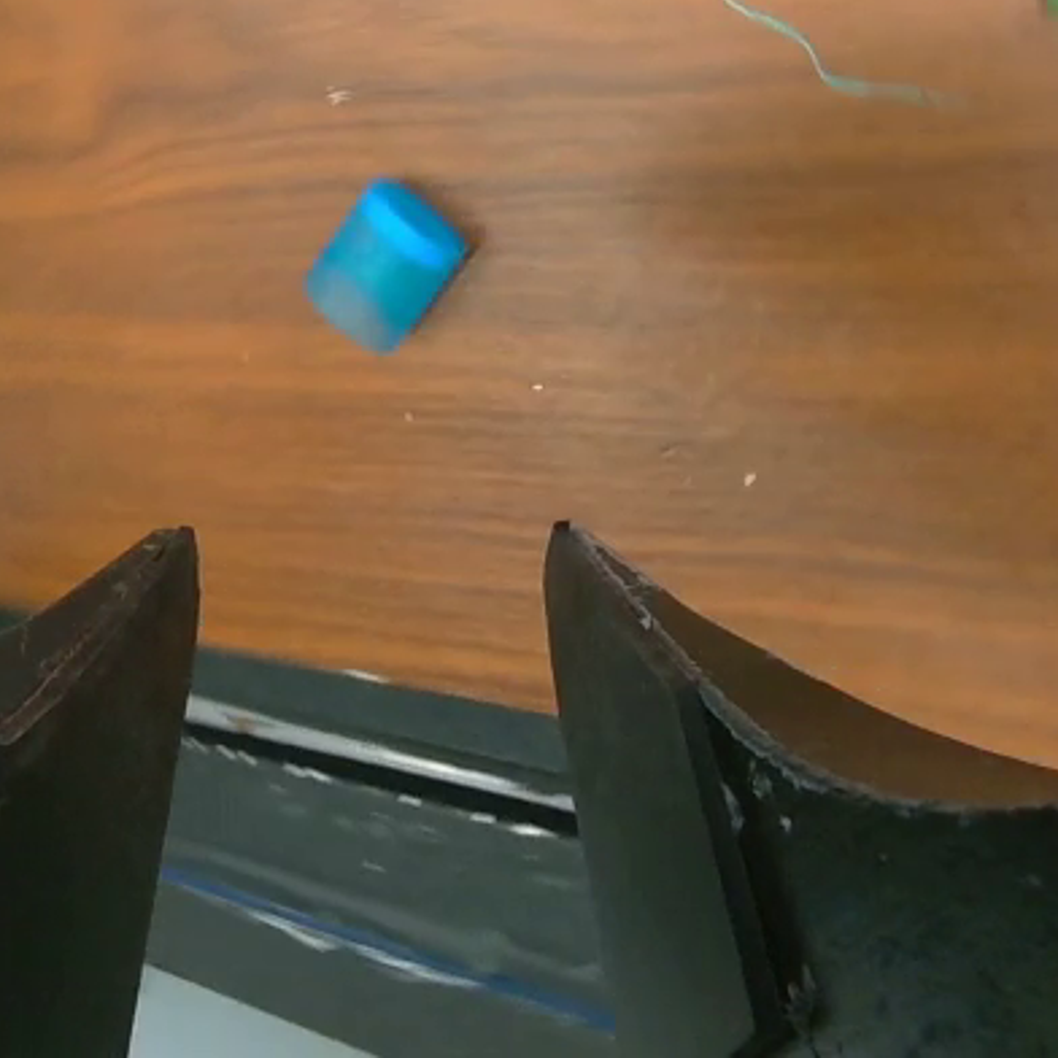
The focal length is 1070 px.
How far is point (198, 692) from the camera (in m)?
0.333
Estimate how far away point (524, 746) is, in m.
0.277
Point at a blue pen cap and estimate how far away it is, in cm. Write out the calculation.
Location: (395, 249)
Edge pixels: (338, 328), (429, 207)
Apparent size = sqrt((429 - 338)^2 + (328 - 207)^2) = 151 px
Physical size ≈ 3.3 cm
Depth = focal length * physical size / apparent size = 1070 * 3.3 / 151 = 23.4 cm
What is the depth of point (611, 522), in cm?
24.1
